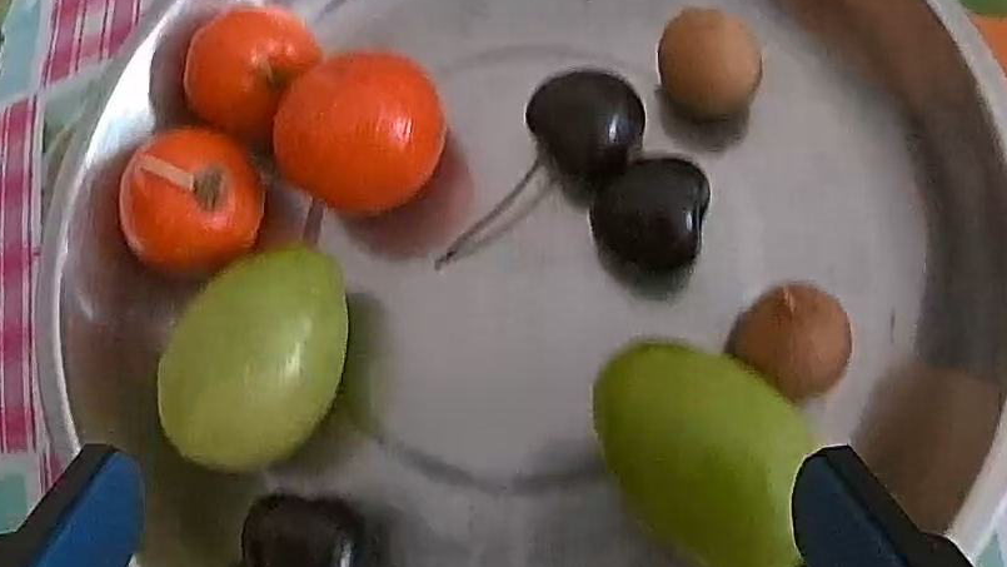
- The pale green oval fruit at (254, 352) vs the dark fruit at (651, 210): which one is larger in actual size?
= pale green oval fruit
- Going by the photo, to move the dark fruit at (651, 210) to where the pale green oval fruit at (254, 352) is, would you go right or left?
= left
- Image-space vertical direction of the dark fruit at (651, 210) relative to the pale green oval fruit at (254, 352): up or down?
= up
